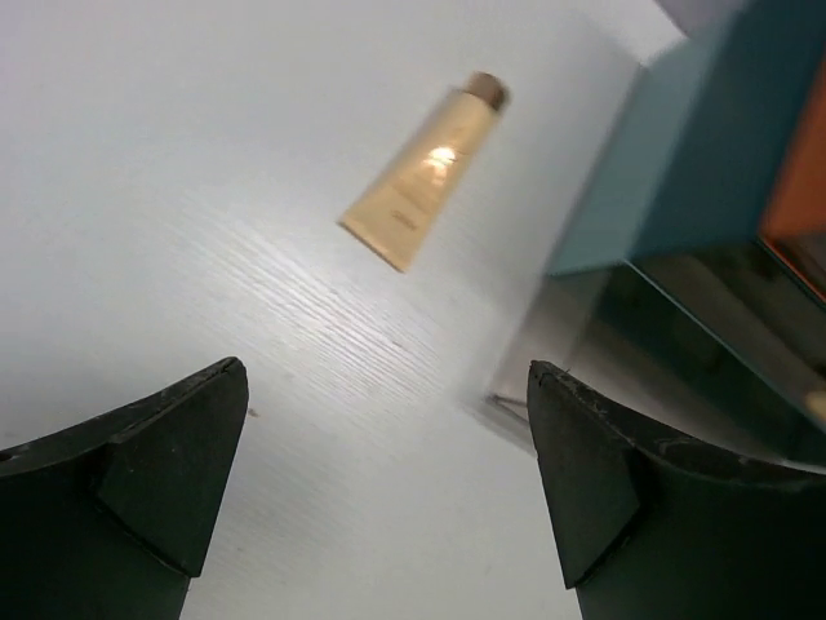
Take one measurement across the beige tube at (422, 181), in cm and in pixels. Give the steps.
Real size ≈ 15.1 cm
Endpoints: (370, 247), (502, 83)
Apparent size = √((502 - 370)² + (247 - 83)²) = 211 px
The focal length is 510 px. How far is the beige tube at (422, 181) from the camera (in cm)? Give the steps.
Depth = focal length × real size / apparent size = 510 × 15.1 / 211 = 36.5 cm
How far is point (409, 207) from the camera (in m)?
0.338
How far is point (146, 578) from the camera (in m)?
0.092
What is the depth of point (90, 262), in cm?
27.6
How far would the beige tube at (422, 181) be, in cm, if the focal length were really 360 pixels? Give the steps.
Depth = focal length × real size / apparent size = 360 × 15.1 / 211 = 25.8 cm
